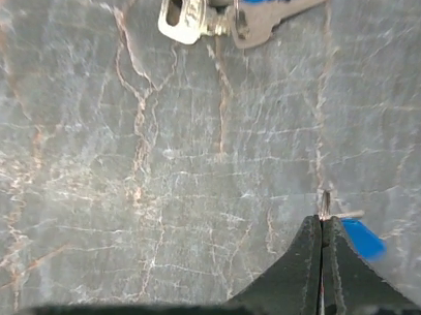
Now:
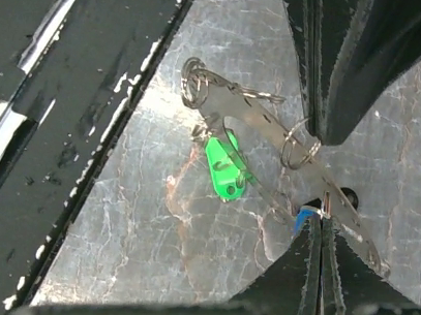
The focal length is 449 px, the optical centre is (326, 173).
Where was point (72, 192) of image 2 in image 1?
out of view
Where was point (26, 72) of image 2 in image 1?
out of view
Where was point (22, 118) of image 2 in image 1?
out of view
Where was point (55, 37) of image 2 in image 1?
out of view
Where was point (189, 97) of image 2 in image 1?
out of view
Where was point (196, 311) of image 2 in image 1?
on the gripper
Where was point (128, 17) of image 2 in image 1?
out of view
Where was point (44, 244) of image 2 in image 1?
out of view
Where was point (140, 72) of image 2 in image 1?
out of view
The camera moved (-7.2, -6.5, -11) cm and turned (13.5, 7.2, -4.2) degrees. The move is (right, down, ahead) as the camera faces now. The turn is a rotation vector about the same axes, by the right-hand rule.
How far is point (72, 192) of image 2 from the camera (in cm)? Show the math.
Same point in image 1: out of view, so can't triangulate
Depth by eye ≈ 28.8 cm
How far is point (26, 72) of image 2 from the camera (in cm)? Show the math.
Same point in image 1: out of view, so can't triangulate
Depth by eye ≈ 28.7 cm
